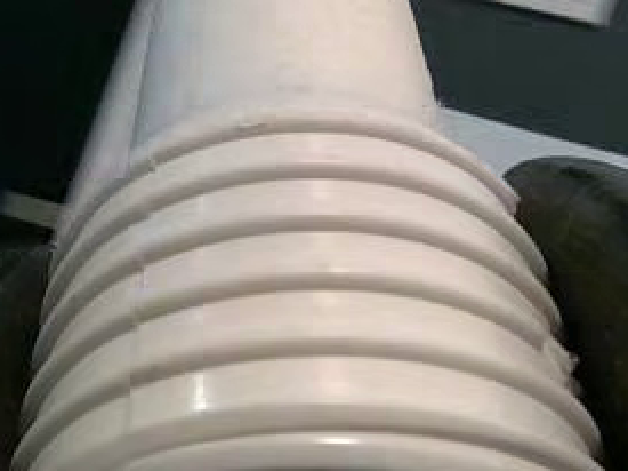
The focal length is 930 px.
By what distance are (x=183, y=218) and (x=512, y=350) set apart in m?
0.03

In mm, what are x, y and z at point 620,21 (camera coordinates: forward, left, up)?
(649, -209, 148)

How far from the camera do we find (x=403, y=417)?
5.9cm

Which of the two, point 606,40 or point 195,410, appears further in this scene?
point 606,40

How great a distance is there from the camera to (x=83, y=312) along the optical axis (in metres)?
0.07

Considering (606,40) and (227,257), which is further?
(606,40)

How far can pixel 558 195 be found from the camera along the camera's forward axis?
85 millimetres

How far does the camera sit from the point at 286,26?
0.09 m

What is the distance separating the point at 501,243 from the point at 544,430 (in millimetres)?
16

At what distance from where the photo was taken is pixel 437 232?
0.227 feet

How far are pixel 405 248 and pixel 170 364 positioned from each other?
0.062 feet

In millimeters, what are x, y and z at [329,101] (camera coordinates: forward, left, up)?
(75, -1, 11)

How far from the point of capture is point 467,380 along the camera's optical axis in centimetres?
6.4

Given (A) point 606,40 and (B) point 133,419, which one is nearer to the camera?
(B) point 133,419

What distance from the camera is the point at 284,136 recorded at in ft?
0.23

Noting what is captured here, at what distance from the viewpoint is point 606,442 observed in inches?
2.88

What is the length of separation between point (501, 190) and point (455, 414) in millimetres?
27

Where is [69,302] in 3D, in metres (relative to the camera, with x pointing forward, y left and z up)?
(0.070, 0.019, -0.005)

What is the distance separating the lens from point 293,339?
0.06 m
